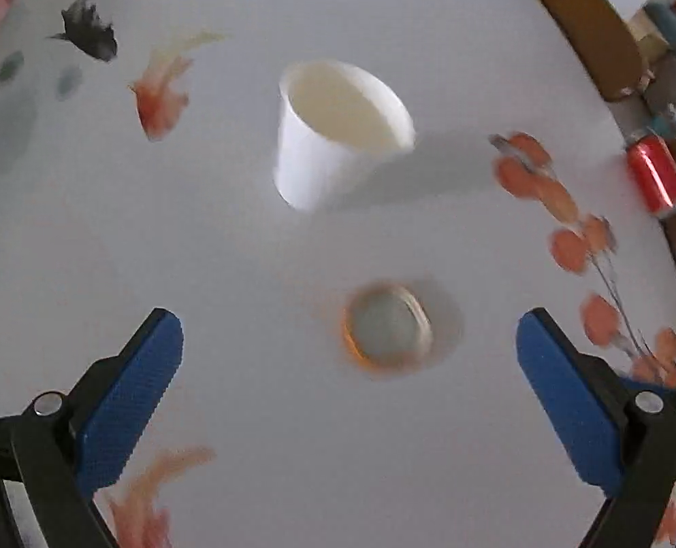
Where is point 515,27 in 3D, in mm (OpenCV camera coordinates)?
(263, -353, 499)

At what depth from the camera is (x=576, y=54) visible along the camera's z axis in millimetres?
547

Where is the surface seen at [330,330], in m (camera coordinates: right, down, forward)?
(-0.005, 0.035, 0.264)

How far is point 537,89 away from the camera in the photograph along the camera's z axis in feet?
1.471

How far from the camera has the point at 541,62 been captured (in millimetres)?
482

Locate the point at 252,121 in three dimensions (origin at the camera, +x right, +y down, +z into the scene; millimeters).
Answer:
(-65, -113, 296)

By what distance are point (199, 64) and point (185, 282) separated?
183 mm

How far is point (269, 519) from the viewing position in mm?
213

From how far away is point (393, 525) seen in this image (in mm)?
232

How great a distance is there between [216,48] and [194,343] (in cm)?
24.3

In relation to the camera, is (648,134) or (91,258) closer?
(91,258)

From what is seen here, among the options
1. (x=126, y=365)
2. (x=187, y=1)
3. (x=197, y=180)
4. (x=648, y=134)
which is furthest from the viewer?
(x=648, y=134)

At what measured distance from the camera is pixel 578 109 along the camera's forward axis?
471 mm

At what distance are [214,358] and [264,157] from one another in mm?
145

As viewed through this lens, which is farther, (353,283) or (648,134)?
(648,134)

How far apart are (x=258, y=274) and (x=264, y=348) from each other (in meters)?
0.047

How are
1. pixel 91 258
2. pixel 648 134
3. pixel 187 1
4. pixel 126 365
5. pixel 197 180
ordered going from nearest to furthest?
pixel 126 365 → pixel 91 258 → pixel 197 180 → pixel 187 1 → pixel 648 134

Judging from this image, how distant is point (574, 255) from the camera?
364mm

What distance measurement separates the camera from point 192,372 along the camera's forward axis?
0.749 ft

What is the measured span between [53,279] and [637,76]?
0.761 m

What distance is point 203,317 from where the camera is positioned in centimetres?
24.1

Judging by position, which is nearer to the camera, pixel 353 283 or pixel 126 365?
pixel 126 365

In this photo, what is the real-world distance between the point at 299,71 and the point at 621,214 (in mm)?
421
